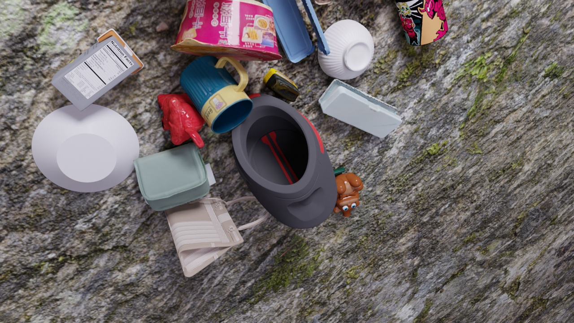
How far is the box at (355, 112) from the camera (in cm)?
88.5
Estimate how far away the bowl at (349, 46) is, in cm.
81.1
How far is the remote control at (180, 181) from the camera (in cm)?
82.3
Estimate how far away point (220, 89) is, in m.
0.643
